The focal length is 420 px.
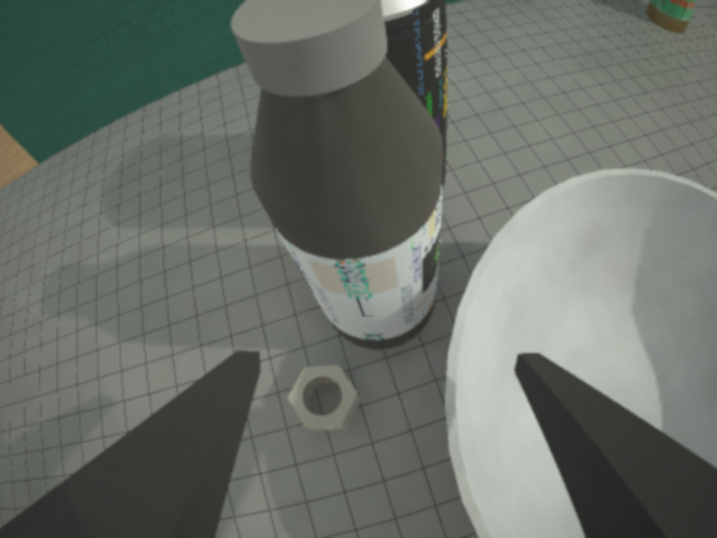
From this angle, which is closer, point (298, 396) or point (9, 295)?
point (298, 396)

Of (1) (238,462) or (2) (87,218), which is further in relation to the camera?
(2) (87,218)

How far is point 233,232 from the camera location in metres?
0.229

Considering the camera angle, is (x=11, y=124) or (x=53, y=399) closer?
(x=53, y=399)

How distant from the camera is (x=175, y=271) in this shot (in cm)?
22.3

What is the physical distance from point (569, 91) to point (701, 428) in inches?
8.58

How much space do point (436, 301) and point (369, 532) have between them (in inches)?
4.24

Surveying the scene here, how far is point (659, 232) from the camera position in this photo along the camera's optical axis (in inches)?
6.02

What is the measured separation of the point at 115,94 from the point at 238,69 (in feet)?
0.770

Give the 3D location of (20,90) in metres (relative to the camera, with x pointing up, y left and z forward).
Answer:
(0.214, 0.395, 0.352)

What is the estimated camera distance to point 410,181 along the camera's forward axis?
0.096m

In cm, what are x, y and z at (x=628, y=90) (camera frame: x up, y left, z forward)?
(12.6, -19.4, 24.0)

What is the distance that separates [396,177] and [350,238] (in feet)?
0.062

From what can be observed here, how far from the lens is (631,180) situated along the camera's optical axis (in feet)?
0.462

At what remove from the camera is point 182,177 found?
256 millimetres

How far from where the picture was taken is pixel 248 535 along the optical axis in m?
0.155

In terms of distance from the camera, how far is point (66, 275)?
0.773ft

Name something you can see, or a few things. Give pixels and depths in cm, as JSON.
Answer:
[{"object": "bottle", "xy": [345, 163], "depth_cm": 8.8}, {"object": "nut", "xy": [311, 384], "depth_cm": 17.6}, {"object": "bowl", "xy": [637, 332], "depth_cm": 16.7}]
